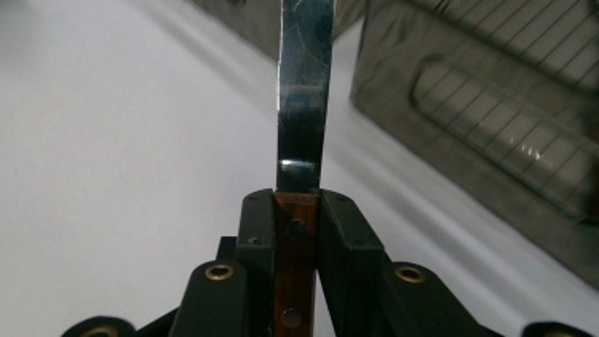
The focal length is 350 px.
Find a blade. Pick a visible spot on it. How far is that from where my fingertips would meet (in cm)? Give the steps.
Where the fingertips would meet: at (287, 212), depth ≈ 11.2 cm
Blade: at (309, 53), depth ≈ 8.4 cm
Ahead = object depth - fingertip depth = 8.4 - 11.2 = -2.8 cm
Right of the fingertips ≈ 0.3 cm
Down from the fingertips ≈ -4.0 cm
Distance = √(ahead² + right² + down²) = √((-2.8)² + 0.3² + (-4.0)²) = 4.9 cm
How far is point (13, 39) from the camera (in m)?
0.264
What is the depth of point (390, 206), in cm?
16.9
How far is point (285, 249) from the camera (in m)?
0.090
